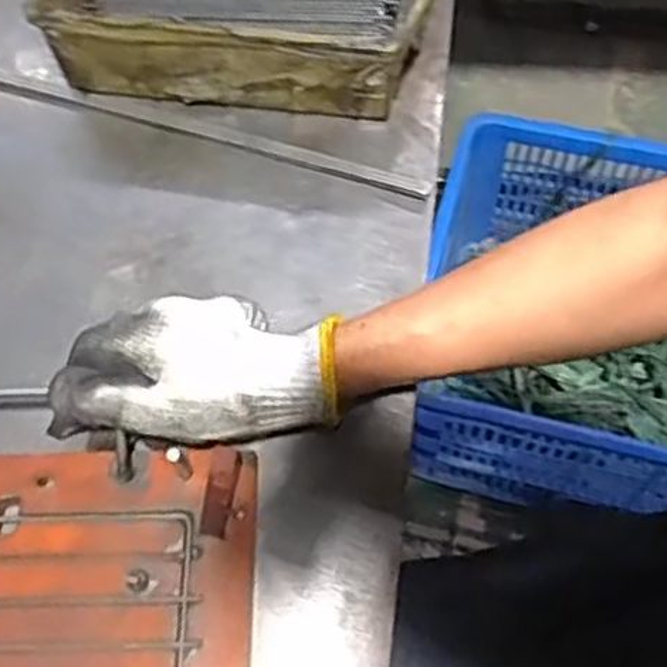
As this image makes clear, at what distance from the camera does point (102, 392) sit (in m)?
0.412

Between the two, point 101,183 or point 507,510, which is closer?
point 101,183

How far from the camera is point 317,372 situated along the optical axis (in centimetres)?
42.0

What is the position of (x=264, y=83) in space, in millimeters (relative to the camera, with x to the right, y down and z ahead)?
(-44, -162, 529)

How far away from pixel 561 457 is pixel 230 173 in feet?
1.939

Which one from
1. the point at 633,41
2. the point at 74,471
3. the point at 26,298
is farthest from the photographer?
the point at 633,41

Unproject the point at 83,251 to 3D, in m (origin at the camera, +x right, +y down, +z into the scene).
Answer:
(-0.155, -0.051, 0.517)

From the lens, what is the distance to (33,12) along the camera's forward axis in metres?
0.501

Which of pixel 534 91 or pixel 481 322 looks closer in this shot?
pixel 481 322

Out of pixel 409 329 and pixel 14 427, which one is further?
pixel 14 427

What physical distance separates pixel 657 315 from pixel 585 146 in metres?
0.684

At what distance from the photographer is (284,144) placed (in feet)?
1.750

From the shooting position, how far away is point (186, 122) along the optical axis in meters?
0.546

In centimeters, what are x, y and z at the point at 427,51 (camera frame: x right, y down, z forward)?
(6.5, -19.6, 56.6)

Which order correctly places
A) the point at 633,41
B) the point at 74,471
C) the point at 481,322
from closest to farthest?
the point at 481,322 → the point at 74,471 → the point at 633,41

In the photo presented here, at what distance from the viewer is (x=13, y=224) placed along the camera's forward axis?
0.524 metres

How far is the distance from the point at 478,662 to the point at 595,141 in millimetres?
668

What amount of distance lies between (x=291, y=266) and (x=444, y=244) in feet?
2.018

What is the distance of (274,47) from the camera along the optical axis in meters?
0.488

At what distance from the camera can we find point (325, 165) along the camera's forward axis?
530 mm

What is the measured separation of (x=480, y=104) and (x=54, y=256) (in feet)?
3.567

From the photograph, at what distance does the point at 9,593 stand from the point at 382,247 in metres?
0.274

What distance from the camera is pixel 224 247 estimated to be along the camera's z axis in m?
0.511
